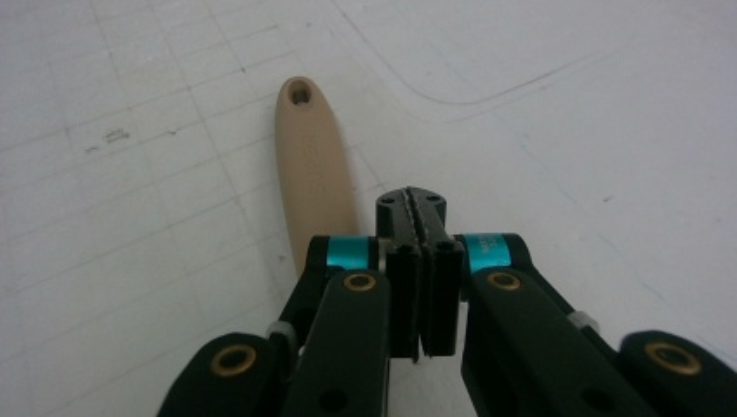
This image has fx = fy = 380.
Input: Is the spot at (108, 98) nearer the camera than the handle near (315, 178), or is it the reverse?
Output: The handle near (315, 178).
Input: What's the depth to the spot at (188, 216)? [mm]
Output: 126mm.
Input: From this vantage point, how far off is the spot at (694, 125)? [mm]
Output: 152mm.
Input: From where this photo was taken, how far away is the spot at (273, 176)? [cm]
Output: 13cm.
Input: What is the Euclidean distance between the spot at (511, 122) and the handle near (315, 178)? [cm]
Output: 8cm.
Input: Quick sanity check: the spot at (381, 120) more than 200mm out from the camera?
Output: Nope.
